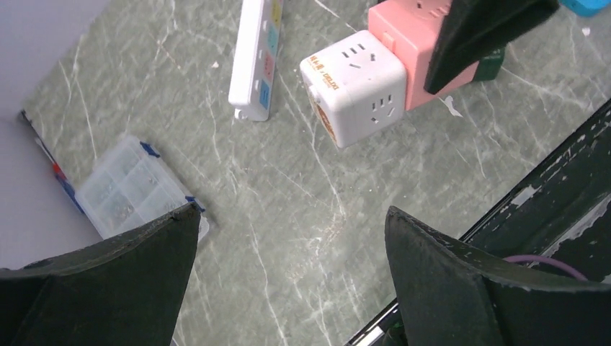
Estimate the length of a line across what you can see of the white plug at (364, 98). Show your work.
Actual size ≈ 7.0 cm
Edge pixels: (335, 43), (380, 129)
Apparent size = √((380 - 335)² + (129 - 43)²) = 97 px
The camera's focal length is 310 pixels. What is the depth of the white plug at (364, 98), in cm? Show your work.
Depth = focal length × actual size / apparent size = 310 × 7.0 / 97 = 22.4 cm
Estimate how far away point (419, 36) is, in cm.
19.4
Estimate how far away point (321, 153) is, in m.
0.437
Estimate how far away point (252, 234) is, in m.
0.445
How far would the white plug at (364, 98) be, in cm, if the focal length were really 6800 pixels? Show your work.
Depth = focal length × actual size / apparent size = 6800 × 7.0 / 97 = 490.7 cm
